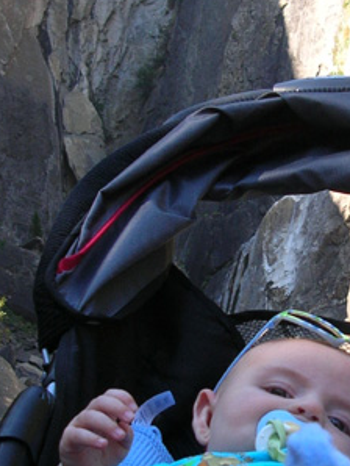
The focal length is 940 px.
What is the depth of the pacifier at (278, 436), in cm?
178.5
